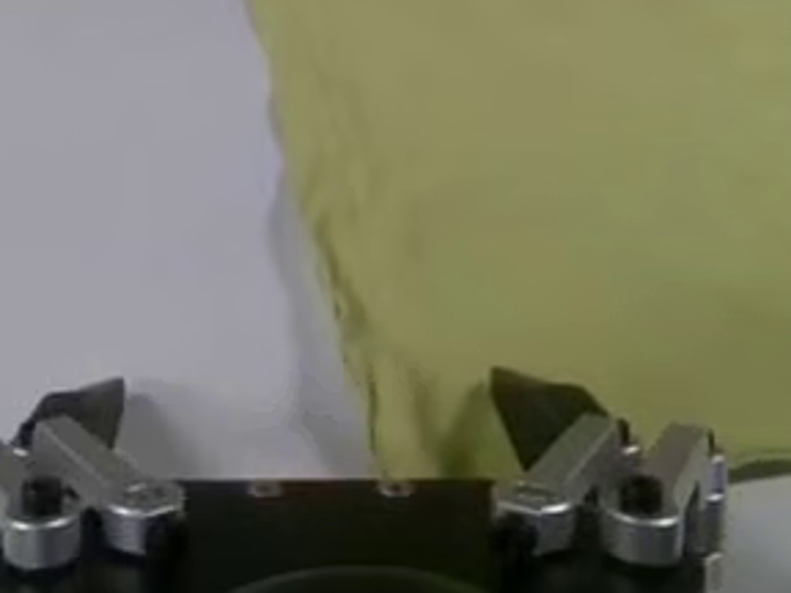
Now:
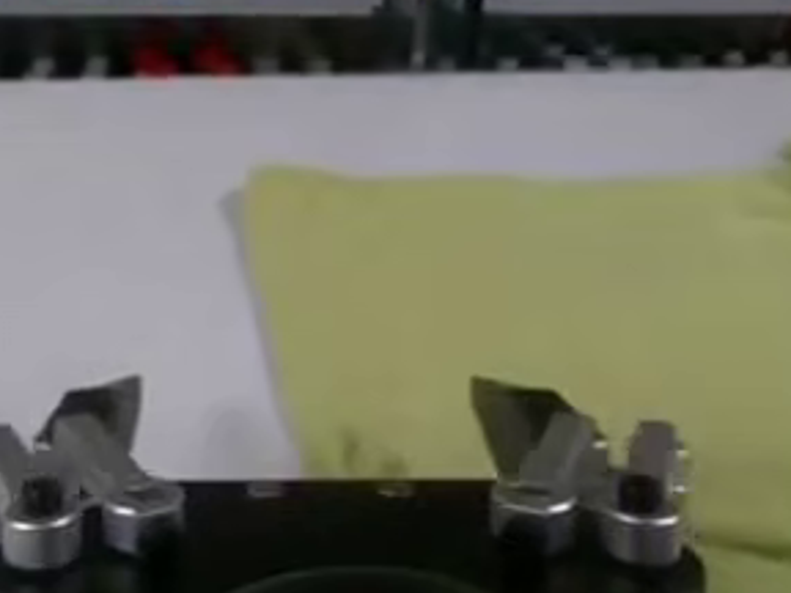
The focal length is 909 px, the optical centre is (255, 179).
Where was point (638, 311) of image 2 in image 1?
[558, 25]
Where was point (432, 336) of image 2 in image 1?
[380, 46]
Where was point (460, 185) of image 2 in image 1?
out of view
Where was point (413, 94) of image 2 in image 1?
out of view
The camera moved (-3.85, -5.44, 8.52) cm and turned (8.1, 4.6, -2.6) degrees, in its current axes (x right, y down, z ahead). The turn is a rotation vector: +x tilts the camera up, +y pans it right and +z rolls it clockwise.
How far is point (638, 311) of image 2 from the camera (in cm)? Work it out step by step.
Same point in image 1: (558, 25)
Lens distortion: small
Without the rotation = (558, 25) rotated by (-8.1, -4.6, 2.6) degrees = (479, 169)
Disparity in x = 479 - 638 = -159 px
Pixels from centre = 479 - 255 = 224 px
Depth = (focal length * move right - pixels from centre * move ahead) / disparity = (909 * (-3.85) - 224 * 8.52) / (-159) = (-3499.65 - 1908.48) / (-159) = -5408.13 / (-159) = 34.0 cm
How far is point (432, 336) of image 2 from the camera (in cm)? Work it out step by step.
Same point in image 1: (380, 46)
Lens distortion: small
Without the rotation = (380, 46) rotated by (-8.1, -4.6, 2.6) degrees = (308, 180)
Disparity in y = 180 - 336 = -156 px
Pixels from centre = 180 - 179 = 1 px
Depth = (focal length * move down - pixels from centre * move ahead) / disparity = (909 * (-5.44) - 1 * 8.52) / (-156) = (-4944.96 - 8.52) / (-156) = -4953.48 / (-156) = 31.8 cm
